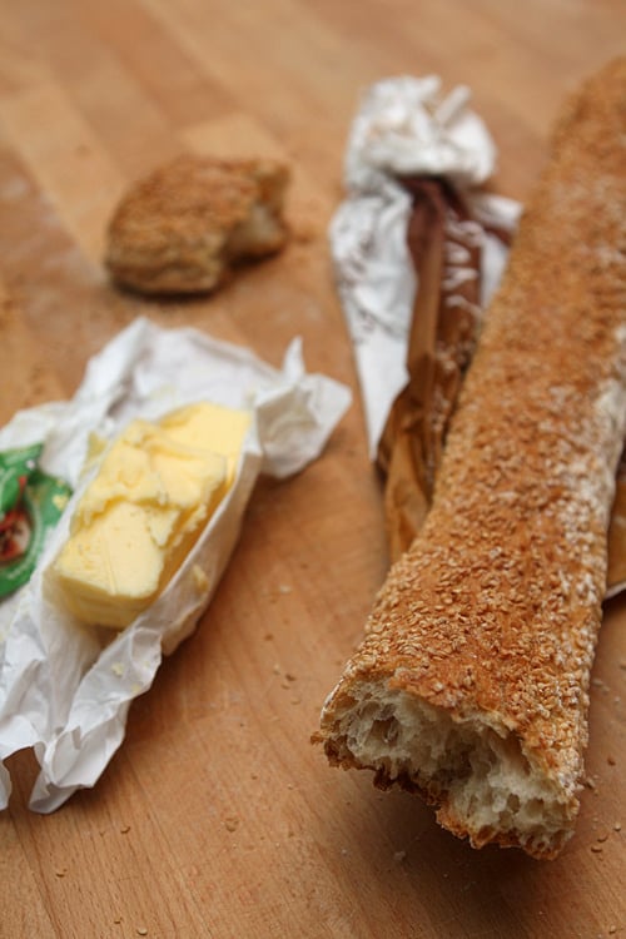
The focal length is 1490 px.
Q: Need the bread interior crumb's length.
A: Somewhere around 63 mm.
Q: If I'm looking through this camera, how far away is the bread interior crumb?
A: That's 370 mm.
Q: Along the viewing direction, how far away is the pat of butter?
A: Somewhere near 410 mm.
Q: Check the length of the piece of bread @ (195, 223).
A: I'd put the piece of bread @ (195, 223) at 70 mm.
